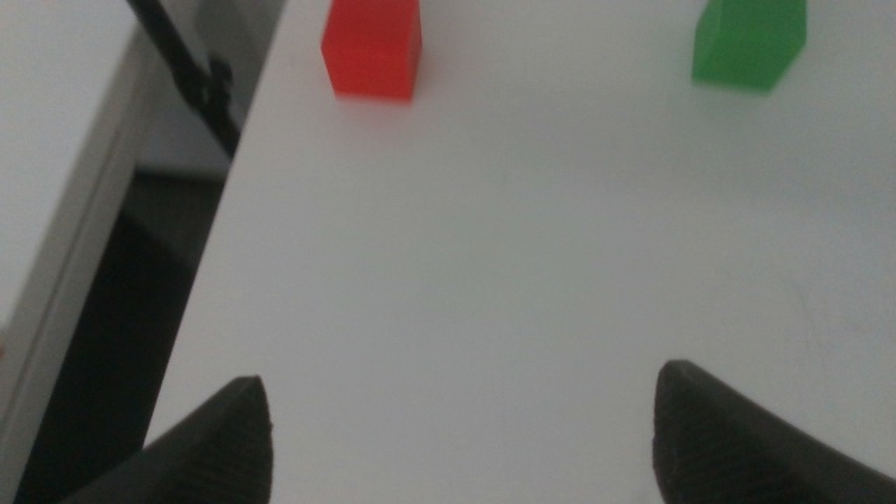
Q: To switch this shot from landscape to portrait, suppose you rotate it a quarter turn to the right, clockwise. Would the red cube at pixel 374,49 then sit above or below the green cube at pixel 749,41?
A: above
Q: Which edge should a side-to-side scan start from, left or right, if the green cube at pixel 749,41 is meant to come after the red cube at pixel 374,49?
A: left
